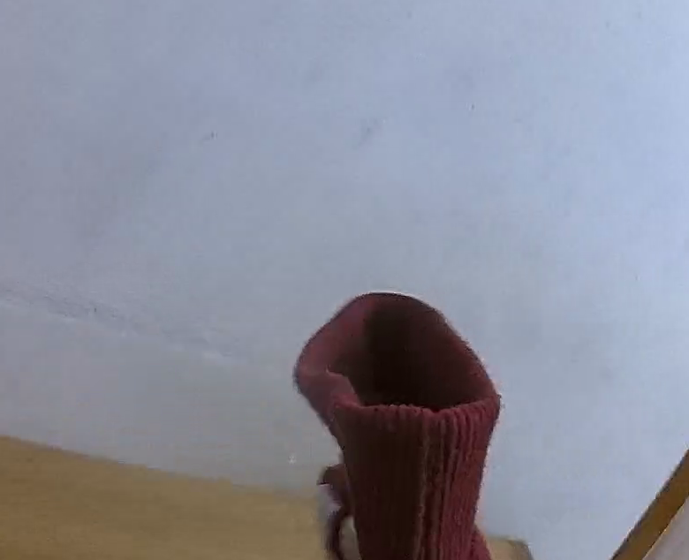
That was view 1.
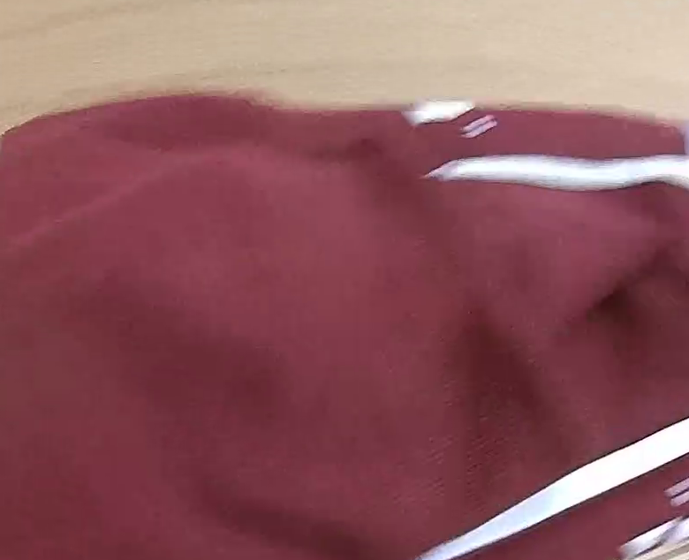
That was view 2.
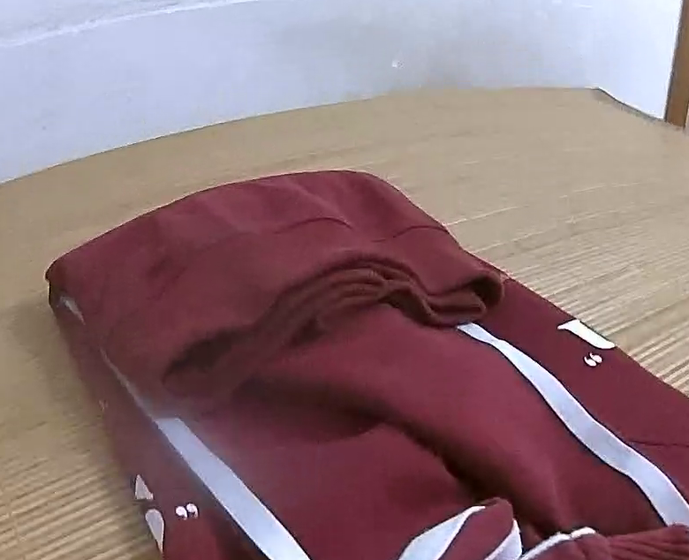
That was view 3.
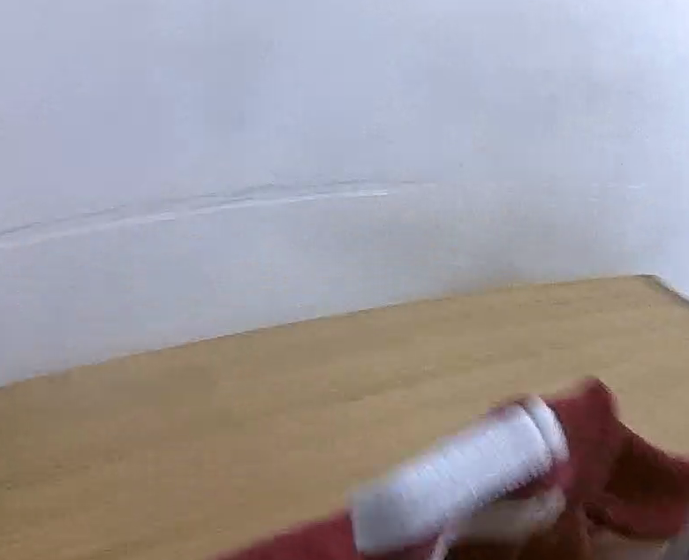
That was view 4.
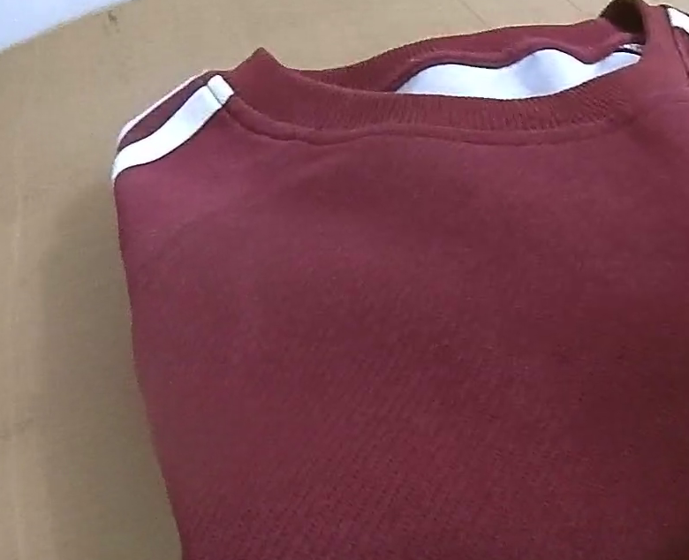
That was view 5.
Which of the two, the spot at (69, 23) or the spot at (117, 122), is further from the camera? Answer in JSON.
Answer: {"result": "spot at (69, 23)"}
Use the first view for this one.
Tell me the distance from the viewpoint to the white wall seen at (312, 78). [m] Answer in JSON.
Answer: {"result_m": 0.696}
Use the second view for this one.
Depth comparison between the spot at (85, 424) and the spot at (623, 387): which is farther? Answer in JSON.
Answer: {"result": "spot at (623, 387)"}
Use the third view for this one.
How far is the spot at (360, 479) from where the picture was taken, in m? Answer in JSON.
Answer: {"result_m": 0.240}
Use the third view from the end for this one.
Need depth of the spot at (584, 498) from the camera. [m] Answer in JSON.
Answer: {"result_m": 0.235}
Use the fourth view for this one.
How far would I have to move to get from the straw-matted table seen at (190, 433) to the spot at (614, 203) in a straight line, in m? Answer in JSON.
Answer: {"result_m": 0.809}
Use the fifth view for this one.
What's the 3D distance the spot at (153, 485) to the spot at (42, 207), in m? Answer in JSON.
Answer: {"result_m": 0.163}
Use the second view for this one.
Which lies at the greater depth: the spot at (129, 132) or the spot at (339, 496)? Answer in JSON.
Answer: {"result": "spot at (129, 132)"}
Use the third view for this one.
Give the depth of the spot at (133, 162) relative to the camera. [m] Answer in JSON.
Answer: {"result_m": 0.669}
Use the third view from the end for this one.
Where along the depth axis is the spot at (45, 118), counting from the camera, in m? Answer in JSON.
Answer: {"result_m": 0.682}
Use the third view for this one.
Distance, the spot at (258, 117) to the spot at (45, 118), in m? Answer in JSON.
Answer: {"result_m": 0.259}
